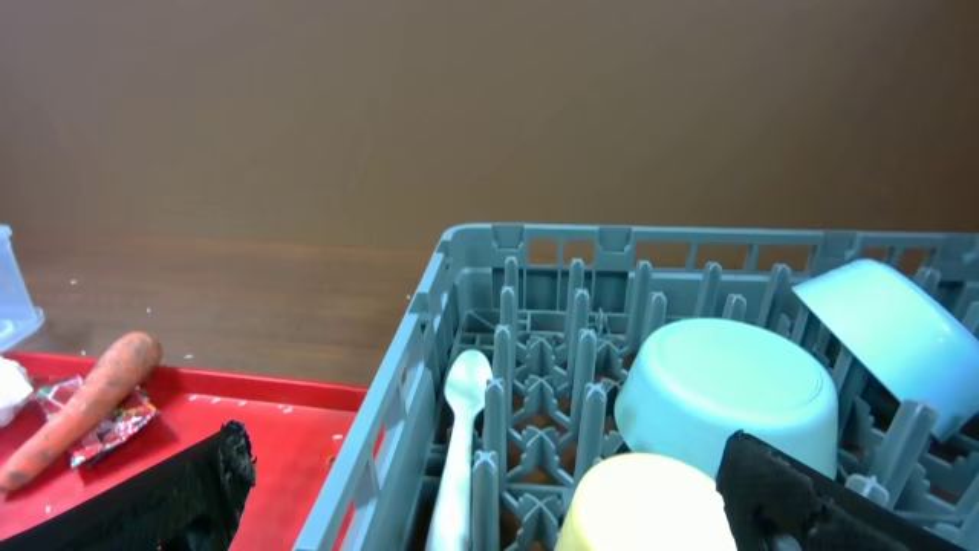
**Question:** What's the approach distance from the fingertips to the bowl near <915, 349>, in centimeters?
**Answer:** 15.4 cm

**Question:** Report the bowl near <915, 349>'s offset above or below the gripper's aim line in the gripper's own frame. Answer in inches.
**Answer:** Down by 3.0 in

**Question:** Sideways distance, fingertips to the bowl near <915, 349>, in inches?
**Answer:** Right by 9.1 in

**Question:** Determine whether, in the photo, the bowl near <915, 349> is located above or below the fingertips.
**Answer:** Above

